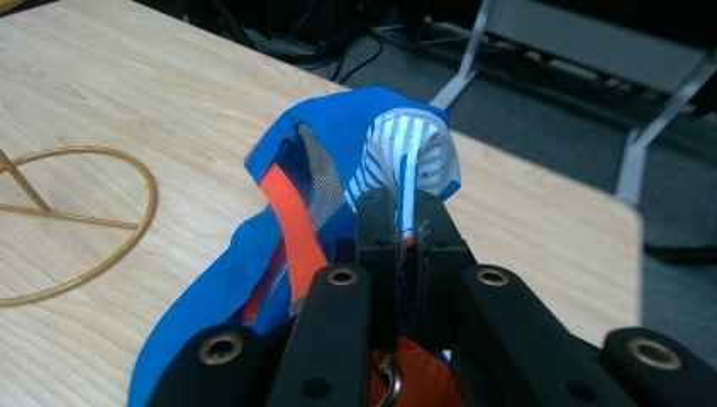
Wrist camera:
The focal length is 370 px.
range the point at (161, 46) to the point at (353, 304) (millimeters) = 545
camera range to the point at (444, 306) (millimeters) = 80
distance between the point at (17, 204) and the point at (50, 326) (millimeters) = 125
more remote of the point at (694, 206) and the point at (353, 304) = point at (694, 206)
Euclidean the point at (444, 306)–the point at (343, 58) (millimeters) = 1791
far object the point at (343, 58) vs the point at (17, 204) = point at (343, 58)
